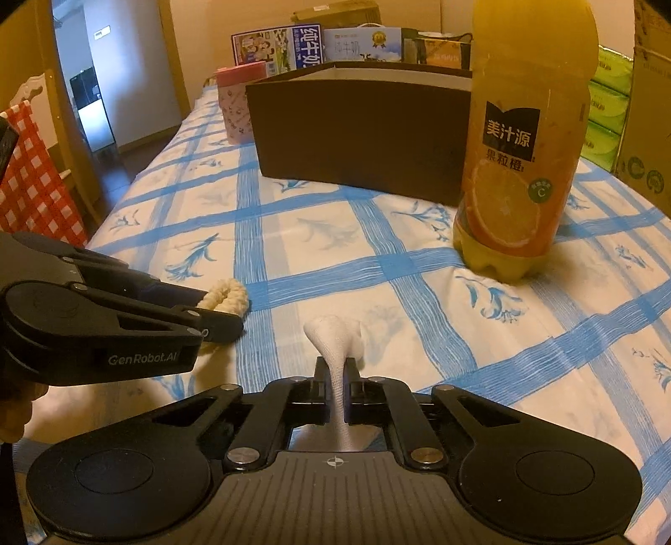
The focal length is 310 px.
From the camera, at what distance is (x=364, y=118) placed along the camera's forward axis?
0.846 ft

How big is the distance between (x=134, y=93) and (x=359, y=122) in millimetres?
2982

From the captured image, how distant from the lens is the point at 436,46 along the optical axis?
610 millimetres

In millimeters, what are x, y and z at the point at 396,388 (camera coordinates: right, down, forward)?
(19, 30, 92)

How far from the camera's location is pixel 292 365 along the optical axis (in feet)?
0.584

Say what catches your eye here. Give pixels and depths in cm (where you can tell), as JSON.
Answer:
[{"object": "red chequered cloth", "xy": [33, 176]}, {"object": "scrunchie", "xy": [226, 295], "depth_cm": 20.5}, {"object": "white soft cloth", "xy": [335, 330], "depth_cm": 13.8}, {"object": "brown box", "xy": [360, 134], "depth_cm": 27.2}]

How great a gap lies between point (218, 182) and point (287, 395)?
342mm

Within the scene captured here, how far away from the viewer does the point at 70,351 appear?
0.071 metres

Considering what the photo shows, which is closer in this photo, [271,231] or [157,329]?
[157,329]

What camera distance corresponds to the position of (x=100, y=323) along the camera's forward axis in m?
0.085

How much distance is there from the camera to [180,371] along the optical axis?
0.121 meters

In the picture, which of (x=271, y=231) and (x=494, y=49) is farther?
(x=271, y=231)

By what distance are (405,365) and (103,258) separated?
194 mm

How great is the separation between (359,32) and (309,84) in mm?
737

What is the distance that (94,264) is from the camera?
0.450ft

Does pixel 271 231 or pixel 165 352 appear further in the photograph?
pixel 271 231

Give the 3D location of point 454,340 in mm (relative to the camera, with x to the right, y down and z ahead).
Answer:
(74, 31, 182)

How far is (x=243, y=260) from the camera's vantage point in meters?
0.247
